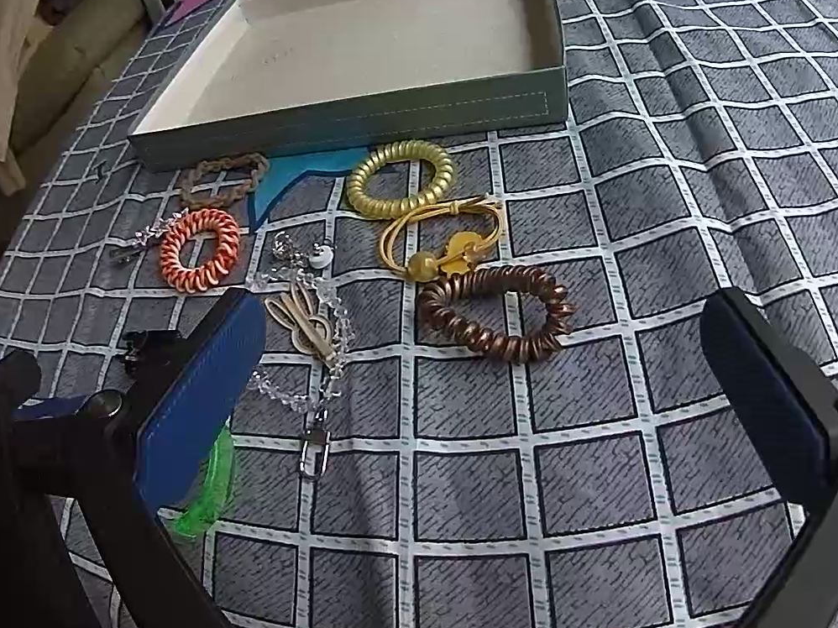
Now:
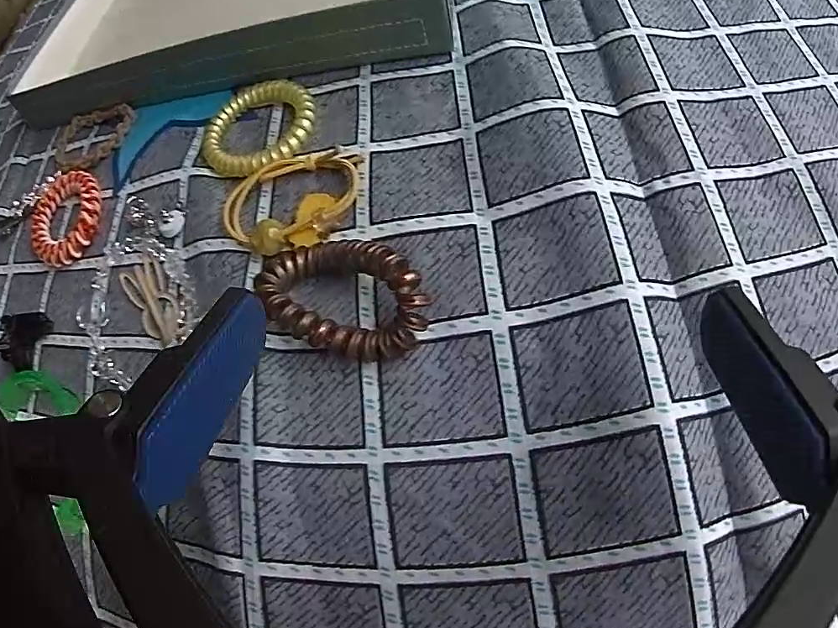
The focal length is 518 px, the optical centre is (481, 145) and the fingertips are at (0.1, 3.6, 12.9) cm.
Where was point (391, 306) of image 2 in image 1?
[539, 317]
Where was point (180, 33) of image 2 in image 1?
[305, 94]
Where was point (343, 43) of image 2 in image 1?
[471, 111]
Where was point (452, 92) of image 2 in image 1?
[570, 154]
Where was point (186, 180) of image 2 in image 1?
[332, 220]
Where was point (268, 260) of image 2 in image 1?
[423, 285]
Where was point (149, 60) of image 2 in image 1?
[279, 116]
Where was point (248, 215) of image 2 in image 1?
[398, 250]
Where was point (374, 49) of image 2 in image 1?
[500, 117]
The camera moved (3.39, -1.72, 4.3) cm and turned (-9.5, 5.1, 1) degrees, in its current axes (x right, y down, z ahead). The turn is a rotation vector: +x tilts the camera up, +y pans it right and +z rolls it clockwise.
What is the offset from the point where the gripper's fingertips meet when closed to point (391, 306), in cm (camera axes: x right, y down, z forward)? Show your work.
Same point in image 1: (539, 317)
Lens distortion: small
Corrected for the turn = (539, 317) rotated by (9.5, -5.1, -1) degrees = (493, 224)
Parallax in x = 493 - 391 = 102 px
Pixels from centre = 493 - 481 = 12 px
Depth = (focal length × move right - pixels from centre × move ahead) / parallax = (518 × 3.39 - 12 × 4.3) / 102 = (1756.02 - 51.6) / 102 = 1704.42 / 102 = 16.7 cm
Right of the camera ≈ -3.0 cm
Down from the camera ≈ 5.5 cm
Offset = (right, down, depth) - fingertips = (-3.0, 5.5, 16.7) - (0.1, 3.6, 12.9) = (-3.1, 1.9, 3.8) cm
Would closing now pinch that exact spot? no
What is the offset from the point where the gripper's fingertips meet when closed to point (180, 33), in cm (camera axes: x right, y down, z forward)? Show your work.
Same point in image 1: (305, 94)
Lens distortion: too large to triangulate
Depth by eye ≈ 27.3 cm
Right of the camera ≈ -18.4 cm
Down from the camera ≈ -6.9 cm
Offset = (right, down, depth) - fingertips = (-18.4, -6.9, 27.3) - (0.1, 3.6, 12.9) = (-18.5, -10.5, 14.4) cm
Would closing now pinch that exact spot? no
